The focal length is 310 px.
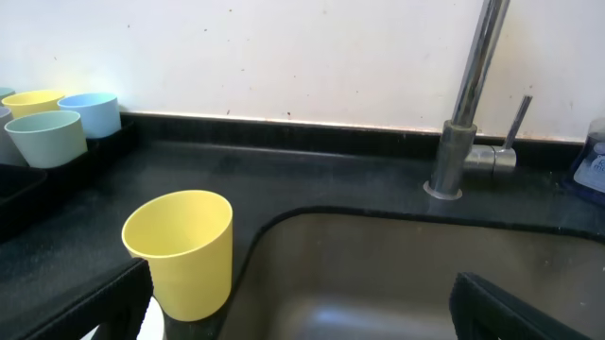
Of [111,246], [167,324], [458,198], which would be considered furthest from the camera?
[458,198]

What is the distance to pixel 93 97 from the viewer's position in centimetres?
49.1

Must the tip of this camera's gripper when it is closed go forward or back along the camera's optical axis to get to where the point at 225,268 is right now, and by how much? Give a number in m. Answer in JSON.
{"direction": "forward", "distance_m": 0.140}

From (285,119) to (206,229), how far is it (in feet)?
0.906

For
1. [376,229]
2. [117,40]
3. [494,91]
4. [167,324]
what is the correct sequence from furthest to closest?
[117,40], [494,91], [376,229], [167,324]

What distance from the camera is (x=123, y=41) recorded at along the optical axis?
1.558 ft

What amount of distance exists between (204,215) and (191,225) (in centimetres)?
1.5

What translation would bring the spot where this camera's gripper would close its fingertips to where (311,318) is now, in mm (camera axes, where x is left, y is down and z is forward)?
(-9, 95, 176)

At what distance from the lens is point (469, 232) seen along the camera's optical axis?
1.191 ft

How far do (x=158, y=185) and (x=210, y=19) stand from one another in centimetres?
24.8

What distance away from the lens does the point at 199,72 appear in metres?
0.483

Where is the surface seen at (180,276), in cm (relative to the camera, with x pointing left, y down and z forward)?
(8.2, 7.1, 21.1)

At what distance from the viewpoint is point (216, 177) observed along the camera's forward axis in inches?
17.53

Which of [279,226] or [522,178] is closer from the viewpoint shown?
[279,226]

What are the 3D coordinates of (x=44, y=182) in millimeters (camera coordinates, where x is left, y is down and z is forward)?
(294, 11, 353)

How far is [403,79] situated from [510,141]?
6.37 inches

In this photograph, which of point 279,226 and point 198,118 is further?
point 198,118

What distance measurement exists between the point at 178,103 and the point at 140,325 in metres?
0.479

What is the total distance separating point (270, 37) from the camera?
44.4cm

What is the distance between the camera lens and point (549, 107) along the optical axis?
0.440 metres

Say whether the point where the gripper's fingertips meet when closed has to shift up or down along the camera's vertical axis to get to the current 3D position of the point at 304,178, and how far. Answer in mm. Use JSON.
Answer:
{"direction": "up", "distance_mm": 27}

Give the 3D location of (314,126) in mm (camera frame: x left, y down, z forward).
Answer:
(-21, -74, 488)

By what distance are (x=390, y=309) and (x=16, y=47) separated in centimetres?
67.9

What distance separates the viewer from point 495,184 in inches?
16.97

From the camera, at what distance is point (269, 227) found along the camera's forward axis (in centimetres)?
35.0

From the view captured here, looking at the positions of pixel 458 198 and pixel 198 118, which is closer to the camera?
pixel 458 198

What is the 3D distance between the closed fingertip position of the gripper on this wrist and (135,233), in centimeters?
17.4
